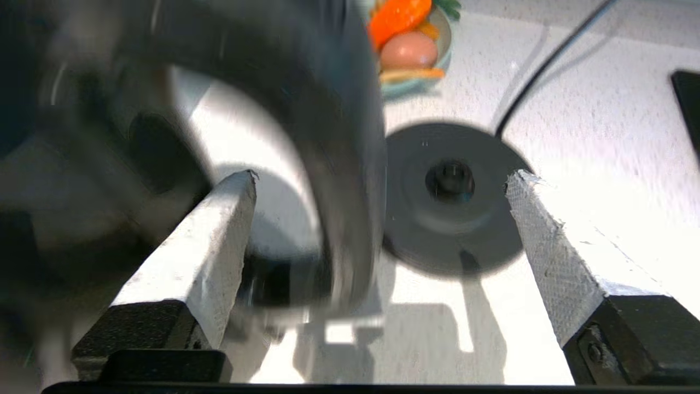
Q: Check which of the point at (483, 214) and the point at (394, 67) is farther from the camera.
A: The point at (394, 67).
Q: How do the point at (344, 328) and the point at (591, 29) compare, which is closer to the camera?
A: The point at (344, 328).
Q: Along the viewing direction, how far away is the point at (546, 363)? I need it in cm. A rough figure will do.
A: Around 22 centimeters.
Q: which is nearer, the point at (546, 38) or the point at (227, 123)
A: The point at (227, 123).
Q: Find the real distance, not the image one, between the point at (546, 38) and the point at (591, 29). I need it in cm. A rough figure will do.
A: Around 5 centimeters.
